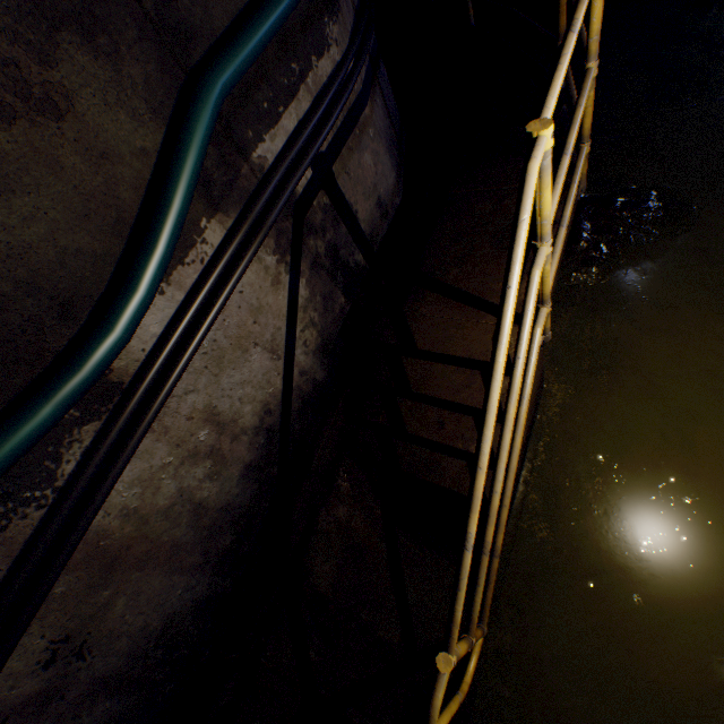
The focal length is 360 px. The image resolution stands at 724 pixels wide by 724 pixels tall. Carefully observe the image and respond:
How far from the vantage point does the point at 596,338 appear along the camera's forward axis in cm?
297

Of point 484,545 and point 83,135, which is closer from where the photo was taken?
point 83,135

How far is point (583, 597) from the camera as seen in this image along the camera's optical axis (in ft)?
7.49

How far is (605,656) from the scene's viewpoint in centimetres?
212

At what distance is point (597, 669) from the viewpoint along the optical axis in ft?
6.94

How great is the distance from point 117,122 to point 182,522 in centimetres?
187

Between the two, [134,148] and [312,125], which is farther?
[312,125]

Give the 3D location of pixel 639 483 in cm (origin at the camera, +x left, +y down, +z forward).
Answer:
(-186, 82, 243)

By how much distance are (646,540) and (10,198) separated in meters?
3.53

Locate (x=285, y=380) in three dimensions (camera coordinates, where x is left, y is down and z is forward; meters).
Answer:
(0.51, 0.13, 2.44)

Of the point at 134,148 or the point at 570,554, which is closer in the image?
the point at 134,148

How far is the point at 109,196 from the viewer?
4.54 feet

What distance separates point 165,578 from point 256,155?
2.31 m

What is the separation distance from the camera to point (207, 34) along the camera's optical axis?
5.15 feet

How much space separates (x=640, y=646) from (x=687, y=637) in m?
0.24

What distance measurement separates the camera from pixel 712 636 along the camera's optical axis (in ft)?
6.55

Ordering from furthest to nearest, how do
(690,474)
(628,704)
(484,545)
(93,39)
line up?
(690,474) > (628,704) > (484,545) > (93,39)

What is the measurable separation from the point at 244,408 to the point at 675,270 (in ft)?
11.5

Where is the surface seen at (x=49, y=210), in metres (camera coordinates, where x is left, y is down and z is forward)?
(1.07, -0.52, 1.24)

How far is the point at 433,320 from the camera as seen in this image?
98.7 inches

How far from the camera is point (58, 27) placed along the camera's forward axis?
1.15 m

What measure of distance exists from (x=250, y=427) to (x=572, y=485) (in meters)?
2.27

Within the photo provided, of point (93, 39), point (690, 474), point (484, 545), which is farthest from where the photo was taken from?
point (690, 474)
